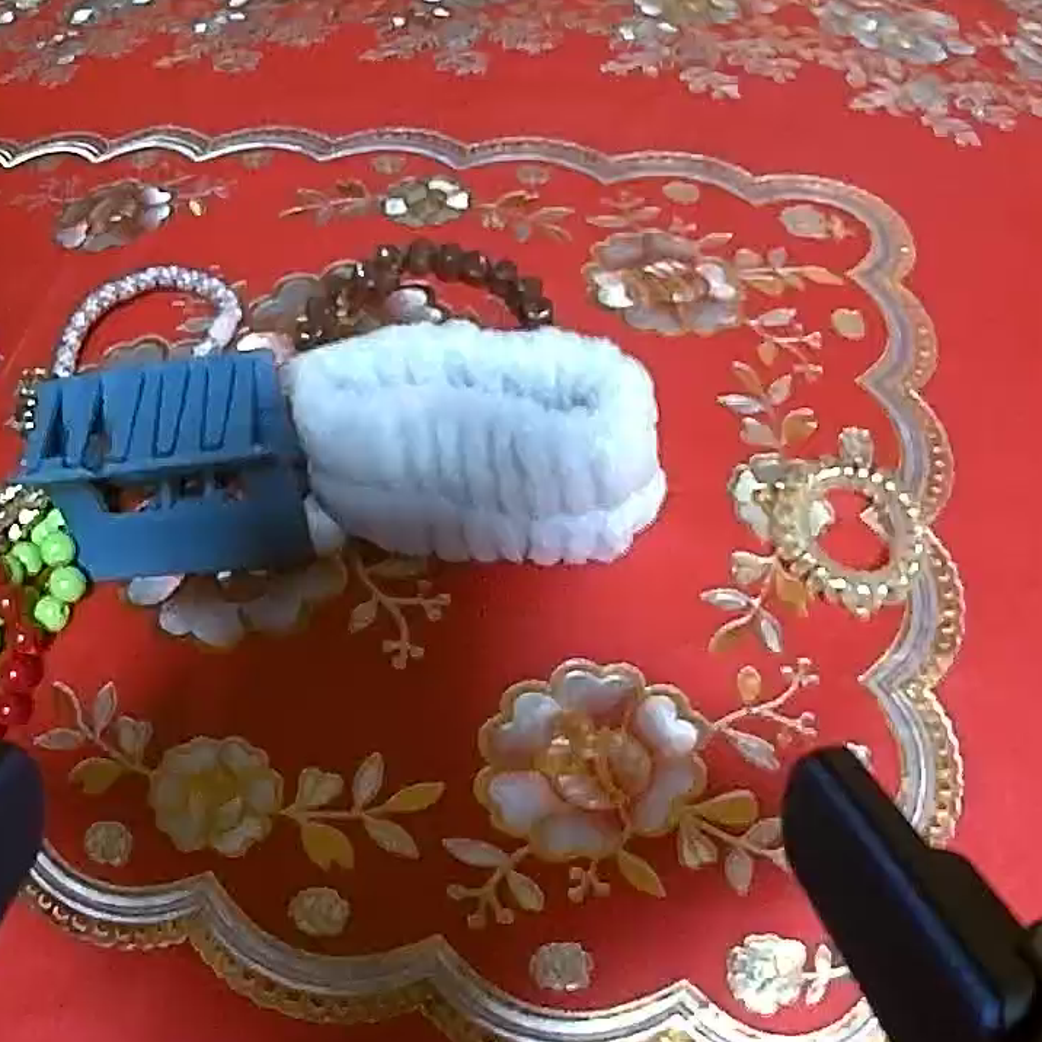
Query: If I put my fingers on the left side of the blue clip at (170, 447), from the camera's view, are they between the blue clip at (170, 447) and the white fluffy roll at (492, 447)?
Result: no
Query: If the picture were rotated 90 degrees to the left, would the white fluffy roll at (492, 447) sit above or below the blue clip at (170, 447)?
Result: above
